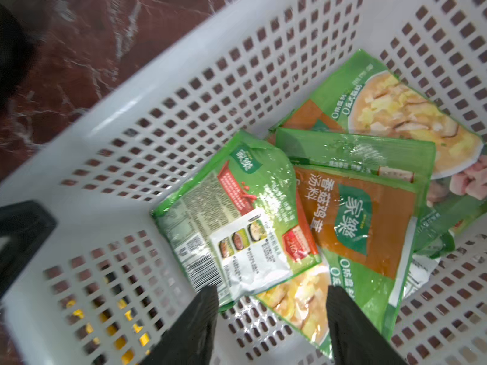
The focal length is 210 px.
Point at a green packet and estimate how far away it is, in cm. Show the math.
Location: (232, 223)
Endpoints: (206, 164), (275, 285)
Apparent span = √((275 - 206)² + (285 - 164)²) = 139 px
Physical span ≈ 12.5 cm
Distance from the camera = focal length · physical span / apparent span = 210 · 12.5 / 139 = 18.9 cm
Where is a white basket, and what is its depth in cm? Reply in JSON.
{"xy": [481, 53], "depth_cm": 14.1}
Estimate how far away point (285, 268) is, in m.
0.178
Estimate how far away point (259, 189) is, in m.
0.186
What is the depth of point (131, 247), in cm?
18.8
